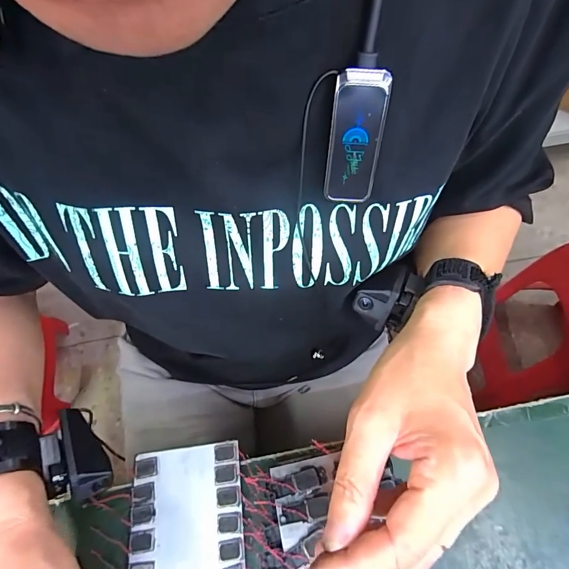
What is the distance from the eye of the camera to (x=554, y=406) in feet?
0.972

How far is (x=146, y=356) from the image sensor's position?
17.52 inches

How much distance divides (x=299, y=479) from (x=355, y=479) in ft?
0.286

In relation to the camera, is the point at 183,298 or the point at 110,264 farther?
the point at 183,298

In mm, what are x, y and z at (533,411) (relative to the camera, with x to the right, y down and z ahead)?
(205, 104, 296)

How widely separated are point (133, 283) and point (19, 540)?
0.511 feet

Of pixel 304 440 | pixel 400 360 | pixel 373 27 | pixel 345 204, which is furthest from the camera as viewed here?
pixel 304 440

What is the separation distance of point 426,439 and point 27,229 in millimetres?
262

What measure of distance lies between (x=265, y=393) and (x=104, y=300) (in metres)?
0.227

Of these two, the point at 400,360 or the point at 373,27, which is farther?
the point at 400,360

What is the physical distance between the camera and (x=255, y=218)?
0.216 meters

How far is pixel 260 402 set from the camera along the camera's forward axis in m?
0.438

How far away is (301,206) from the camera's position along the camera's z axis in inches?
8.64

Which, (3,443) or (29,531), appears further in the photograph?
(3,443)

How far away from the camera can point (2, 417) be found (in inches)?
9.83

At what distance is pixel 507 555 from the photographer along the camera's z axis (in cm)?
24.8

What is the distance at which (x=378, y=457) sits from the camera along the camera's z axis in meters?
0.174

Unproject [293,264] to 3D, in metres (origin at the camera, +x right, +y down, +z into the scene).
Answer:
(0.006, -0.014, 0.242)

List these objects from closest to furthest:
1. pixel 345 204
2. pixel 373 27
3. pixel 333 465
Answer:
pixel 373 27 → pixel 345 204 → pixel 333 465

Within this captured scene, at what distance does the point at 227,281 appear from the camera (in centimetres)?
24.9

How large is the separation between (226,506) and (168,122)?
257 millimetres

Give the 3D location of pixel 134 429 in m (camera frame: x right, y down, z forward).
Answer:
(-0.180, 0.174, 0.437)

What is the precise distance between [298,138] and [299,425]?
329 millimetres
